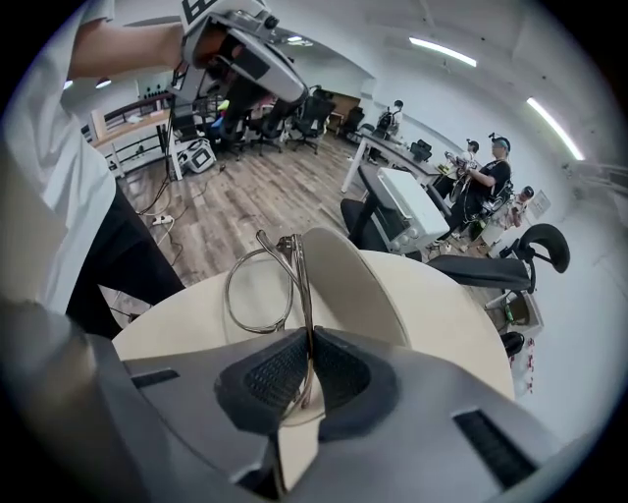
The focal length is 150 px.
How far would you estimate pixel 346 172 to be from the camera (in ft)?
7.186

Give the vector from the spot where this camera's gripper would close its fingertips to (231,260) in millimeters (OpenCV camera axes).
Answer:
(-559, -10, 837)

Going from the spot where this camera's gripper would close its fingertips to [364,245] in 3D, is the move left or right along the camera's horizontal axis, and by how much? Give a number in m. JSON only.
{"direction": "right", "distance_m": 0.264}

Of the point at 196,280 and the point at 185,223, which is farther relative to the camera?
the point at 185,223

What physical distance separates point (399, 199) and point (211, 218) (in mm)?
1331

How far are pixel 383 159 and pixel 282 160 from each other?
282.6 cm

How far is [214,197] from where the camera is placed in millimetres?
1199

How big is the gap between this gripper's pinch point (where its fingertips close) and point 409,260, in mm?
262

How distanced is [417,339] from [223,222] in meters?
1.330

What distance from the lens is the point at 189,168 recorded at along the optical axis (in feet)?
4.318

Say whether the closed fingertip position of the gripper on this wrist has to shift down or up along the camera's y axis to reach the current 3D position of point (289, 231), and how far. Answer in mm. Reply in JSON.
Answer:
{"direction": "up", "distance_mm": 246}

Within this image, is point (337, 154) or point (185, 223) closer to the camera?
point (185, 223)

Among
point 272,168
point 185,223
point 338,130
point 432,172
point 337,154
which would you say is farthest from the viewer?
point 338,130

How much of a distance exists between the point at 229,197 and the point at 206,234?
46.1 centimetres

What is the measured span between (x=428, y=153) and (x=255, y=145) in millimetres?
3344

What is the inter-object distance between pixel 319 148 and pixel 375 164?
1367mm

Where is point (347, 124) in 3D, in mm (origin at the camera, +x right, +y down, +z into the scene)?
(962, -3650, 3311)

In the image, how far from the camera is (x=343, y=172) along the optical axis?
216.3 centimetres

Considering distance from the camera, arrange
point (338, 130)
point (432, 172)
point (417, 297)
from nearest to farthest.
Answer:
point (417, 297)
point (432, 172)
point (338, 130)

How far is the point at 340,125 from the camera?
3.406m

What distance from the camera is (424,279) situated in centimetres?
25.3

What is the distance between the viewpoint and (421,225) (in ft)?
1.756

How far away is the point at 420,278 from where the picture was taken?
252 mm

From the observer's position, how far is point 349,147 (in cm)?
316.0

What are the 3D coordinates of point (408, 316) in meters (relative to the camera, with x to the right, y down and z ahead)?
(0.150, 0.098, 0.200)

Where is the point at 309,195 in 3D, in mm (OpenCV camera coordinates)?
(-43, -639, 1552)

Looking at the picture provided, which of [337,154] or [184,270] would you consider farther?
[337,154]
